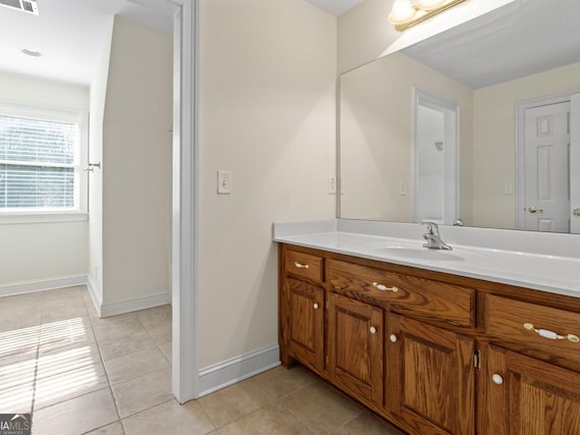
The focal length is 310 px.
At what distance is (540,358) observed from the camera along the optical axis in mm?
887

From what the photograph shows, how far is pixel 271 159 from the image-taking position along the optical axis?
6.23 feet

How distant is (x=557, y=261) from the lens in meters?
1.25

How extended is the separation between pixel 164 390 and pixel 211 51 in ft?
6.09

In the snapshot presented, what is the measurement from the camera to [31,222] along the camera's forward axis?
362 centimetres

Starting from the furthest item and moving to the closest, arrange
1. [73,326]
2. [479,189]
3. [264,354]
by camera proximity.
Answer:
1. [73,326]
2. [264,354]
3. [479,189]

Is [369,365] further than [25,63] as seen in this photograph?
No

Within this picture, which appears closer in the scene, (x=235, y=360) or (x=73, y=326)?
(x=235, y=360)

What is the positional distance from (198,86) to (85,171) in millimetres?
3171

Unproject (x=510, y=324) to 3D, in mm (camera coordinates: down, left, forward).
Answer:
(328, -675, 946)

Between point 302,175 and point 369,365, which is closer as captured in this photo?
point 369,365

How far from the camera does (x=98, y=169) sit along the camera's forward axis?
10.2 feet

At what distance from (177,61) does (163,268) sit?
219 cm

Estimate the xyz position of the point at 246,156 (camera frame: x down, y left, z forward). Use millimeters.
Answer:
(-353, 253, 1791)

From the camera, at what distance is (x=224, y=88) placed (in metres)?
1.70

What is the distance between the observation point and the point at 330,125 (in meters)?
2.22

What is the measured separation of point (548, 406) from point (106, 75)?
3301mm

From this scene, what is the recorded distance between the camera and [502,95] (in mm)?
1495

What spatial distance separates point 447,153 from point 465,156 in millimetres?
111

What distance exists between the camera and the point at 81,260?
390 cm

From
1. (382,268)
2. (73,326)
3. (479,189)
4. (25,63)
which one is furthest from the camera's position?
(25,63)

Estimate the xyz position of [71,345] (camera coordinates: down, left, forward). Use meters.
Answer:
(0.93, 1.58, 2.25)

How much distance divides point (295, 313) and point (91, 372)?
1301 mm
